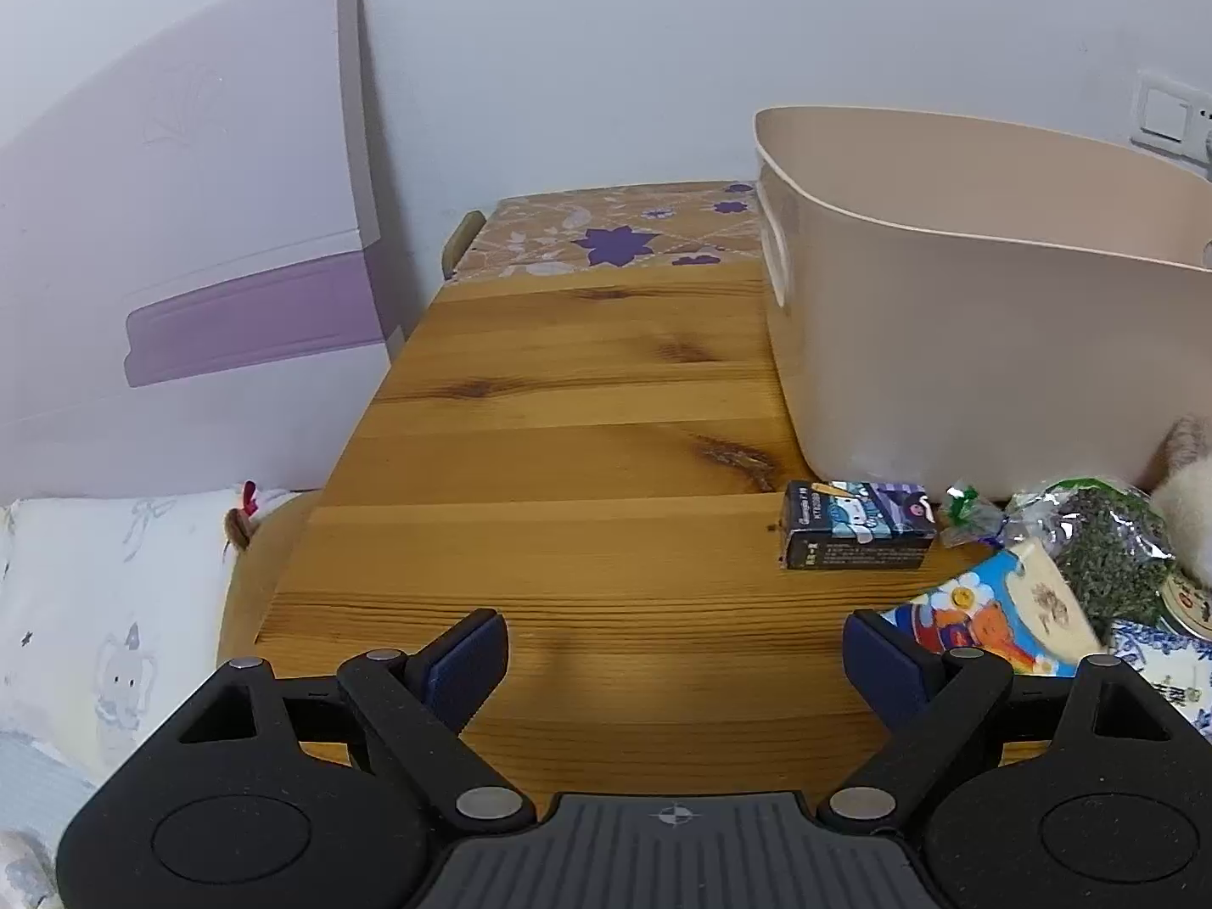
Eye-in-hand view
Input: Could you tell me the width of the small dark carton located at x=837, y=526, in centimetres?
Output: ~3.0 centimetres
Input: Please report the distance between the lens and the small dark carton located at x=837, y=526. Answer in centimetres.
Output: ~20.6 centimetres
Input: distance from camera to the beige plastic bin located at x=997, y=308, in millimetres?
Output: ~164 millimetres
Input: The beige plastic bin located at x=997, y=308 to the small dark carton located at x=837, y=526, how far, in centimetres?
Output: ~8.8 centimetres
